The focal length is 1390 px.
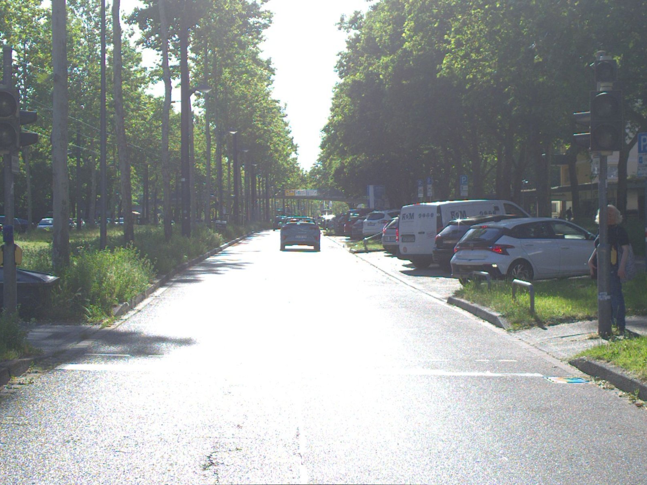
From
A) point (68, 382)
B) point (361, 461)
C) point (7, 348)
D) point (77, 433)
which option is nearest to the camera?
point (361, 461)

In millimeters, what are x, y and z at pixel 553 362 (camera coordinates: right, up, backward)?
(2487, -1287, -14994)

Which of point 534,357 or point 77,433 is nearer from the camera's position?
point 77,433

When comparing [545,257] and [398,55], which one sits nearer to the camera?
[545,257]

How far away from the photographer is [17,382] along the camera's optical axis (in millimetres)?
12290

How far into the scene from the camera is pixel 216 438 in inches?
376

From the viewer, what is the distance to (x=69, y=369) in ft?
44.1

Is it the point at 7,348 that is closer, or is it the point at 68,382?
the point at 68,382

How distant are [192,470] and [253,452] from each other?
0.70m

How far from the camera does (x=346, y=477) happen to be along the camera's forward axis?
8.15 m

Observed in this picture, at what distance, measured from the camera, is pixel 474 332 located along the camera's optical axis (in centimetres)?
1842

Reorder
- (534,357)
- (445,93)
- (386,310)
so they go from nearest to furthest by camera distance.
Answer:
(534,357) → (386,310) → (445,93)

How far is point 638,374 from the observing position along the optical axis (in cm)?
1272

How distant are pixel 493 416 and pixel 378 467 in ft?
8.20

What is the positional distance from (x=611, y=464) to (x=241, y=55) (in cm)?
6046

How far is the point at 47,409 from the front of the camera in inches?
419

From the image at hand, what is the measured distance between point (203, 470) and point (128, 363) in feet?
19.1

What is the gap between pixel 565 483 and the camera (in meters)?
7.98

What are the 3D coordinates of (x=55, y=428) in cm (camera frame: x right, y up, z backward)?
(-189, -131, -977)

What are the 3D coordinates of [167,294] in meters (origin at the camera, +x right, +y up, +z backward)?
(-2.87, -0.95, -25.42)

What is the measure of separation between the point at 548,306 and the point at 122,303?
20.8ft

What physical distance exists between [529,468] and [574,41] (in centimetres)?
2899

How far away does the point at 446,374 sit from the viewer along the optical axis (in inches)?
533
